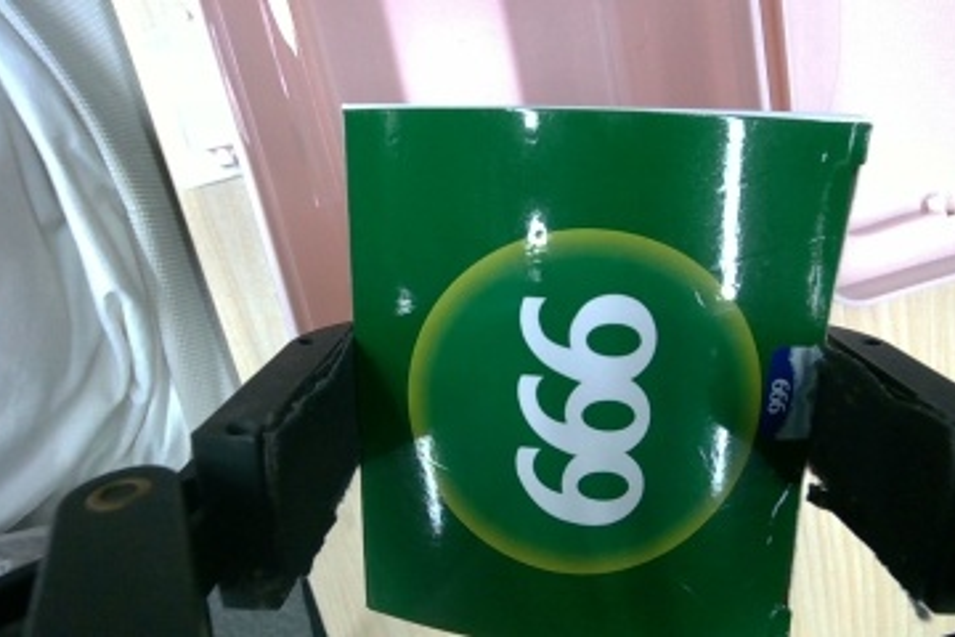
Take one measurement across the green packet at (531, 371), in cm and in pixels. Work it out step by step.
True size ~ 6.4 cm
Endpoints: (358, 369), (785, 375)
Size in pixels = sqrt((785 - 358)**2 + (375 - 369)**2) = 427 px
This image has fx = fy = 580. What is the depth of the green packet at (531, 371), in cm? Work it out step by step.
Depth = focal length * true size / size in pixels = 580 * 6.4 / 427 = 8.7 cm
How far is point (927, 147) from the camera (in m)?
0.224
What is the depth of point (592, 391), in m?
0.085
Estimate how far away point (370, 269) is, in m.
0.086
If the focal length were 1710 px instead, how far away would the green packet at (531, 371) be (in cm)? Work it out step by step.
Depth = focal length * true size / size in pixels = 1710 * 6.4 / 427 = 25.6 cm
